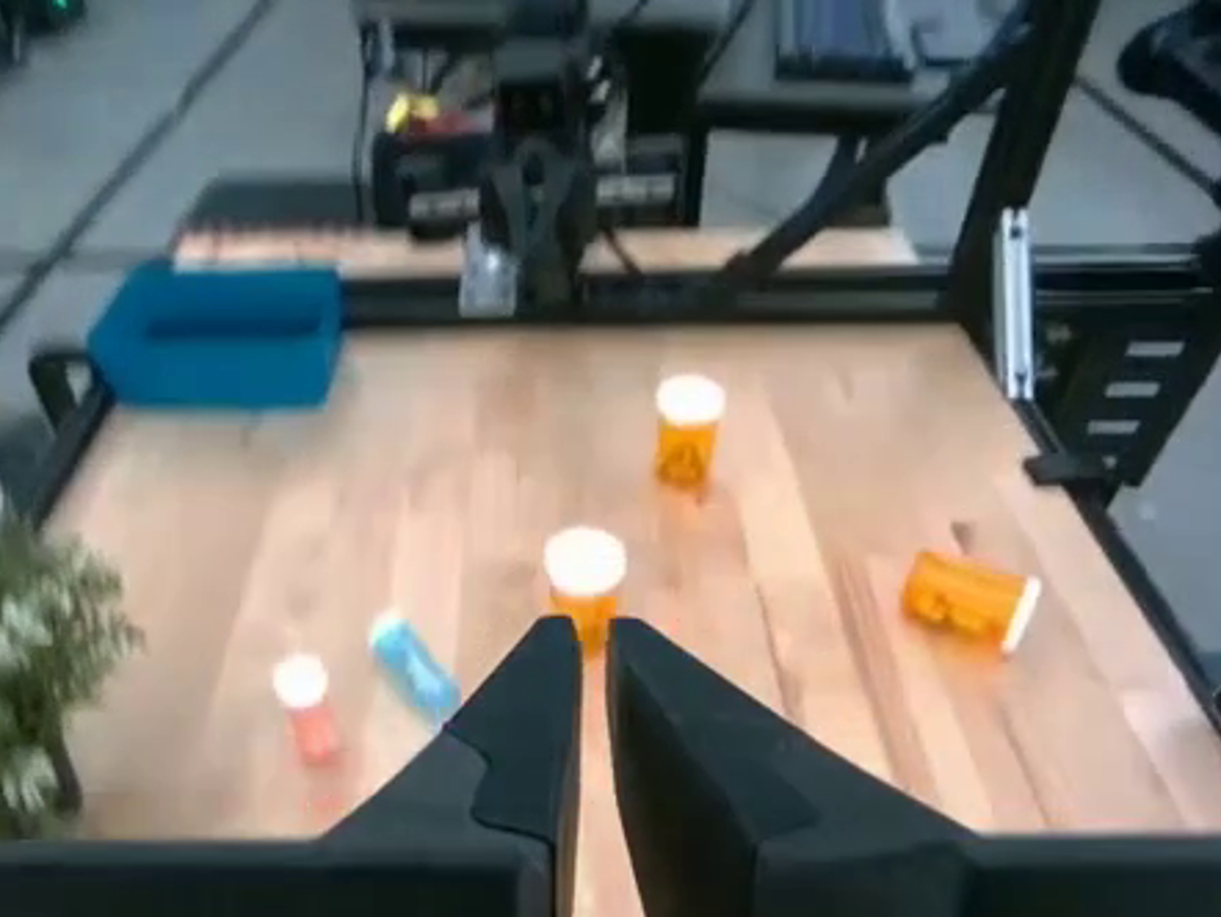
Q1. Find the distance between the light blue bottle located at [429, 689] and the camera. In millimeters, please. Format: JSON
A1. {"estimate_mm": 499}

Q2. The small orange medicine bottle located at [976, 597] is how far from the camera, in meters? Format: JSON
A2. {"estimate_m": 0.517}

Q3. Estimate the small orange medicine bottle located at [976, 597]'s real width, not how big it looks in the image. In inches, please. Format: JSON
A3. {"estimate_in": 1.7}

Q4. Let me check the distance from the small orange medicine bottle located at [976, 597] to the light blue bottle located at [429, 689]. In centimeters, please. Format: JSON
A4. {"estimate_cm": 32.0}

